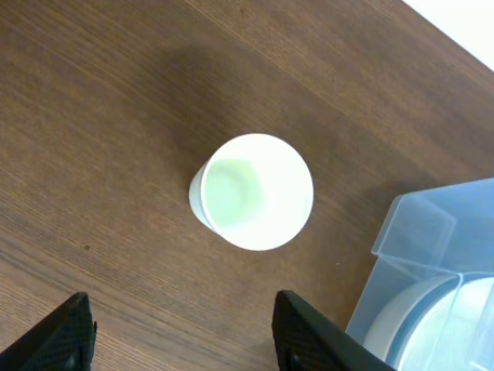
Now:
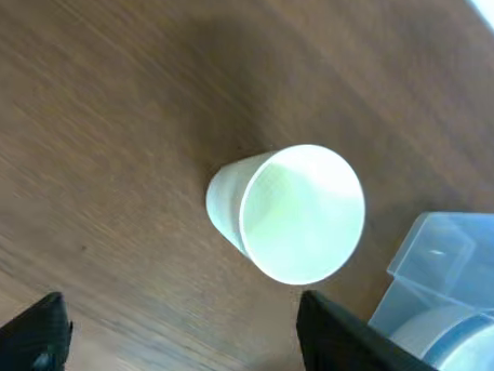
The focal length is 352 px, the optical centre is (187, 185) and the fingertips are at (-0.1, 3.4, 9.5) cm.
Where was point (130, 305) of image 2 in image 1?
[132, 295]
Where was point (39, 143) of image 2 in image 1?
[45, 163]
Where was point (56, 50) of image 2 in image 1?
[54, 89]
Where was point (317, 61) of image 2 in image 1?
[274, 72]
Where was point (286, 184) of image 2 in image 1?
[253, 175]
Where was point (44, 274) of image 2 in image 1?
[57, 271]
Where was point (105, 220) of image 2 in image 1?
[104, 222]
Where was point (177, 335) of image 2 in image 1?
[178, 321]
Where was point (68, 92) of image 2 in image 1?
[66, 121]
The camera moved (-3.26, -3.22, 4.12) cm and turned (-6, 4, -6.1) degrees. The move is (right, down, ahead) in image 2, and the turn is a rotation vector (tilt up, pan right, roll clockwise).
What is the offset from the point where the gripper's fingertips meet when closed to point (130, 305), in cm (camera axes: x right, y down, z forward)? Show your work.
Same point in image 1: (132, 295)
Lens distortion: small
Corrected for the turn = (132, 295) rotated by (6, -4, 6.1) degrees = (99, 249)
Parallax in y = 249 - 305 = -56 px
Pixels from centre = 249 - 185 = 64 px
Depth = (focal length * move down - pixels from centre * move ahead) / parallax = (352 * (-3.22) - 64 * 4.12) / (-56) = (-1133.44 - 263.68) / (-56) = -1397.12 / (-56) = 24.9 cm
Right of the camera = (x - centre x) * depth / focal length = (130 - 187) * 24.9 / 352 = -4.0 cm
Down from the camera = (y - centre y) * depth / focal length = (305 - 185) * 24.9 / 352 = 8.5 cm
From the fingertips = (right, down, depth) - fingertips = (-4.0, 8.5, 24.9) - (-0.1, 3.4, 9.5) = (-3.9, 5.1, 15.4) cm
Between the fingers? no
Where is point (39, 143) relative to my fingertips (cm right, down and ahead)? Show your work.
Same point in image 1: (45, 163)
Lens distortion: small
Corrected for the turn = (45, 163) rotated by (6, -4, 6.1) degrees = (19, 107)
Parallax in y = 107 - 143 = -36 px
Pixels from centre = 107 - 185 = -78 px
Depth = (focal length * move down - pixels from centre * move ahead) / parallax = (352 * (-3.22) - (-78) * 4.12) / (-36) = (-1133.44 - (-321.36)) / (-36) = -812.08 / (-36) = 22.6 cm
Right of the camera = (x - centre x) * depth / focal length = (39 - 187) * 22.6 / 352 = -9.5 cm
Down from the camera = (y - centre y) * depth / focal length = (143 - 185) * 22.6 / 352 = -2.7 cm
From the fingertips = (right, down, depth) - fingertips = (-9.5, -2.7, 22.6) - (-0.1, 3.4, 9.5) = (-9.4, -6.1, 13.1) cm
Between the fingers? no
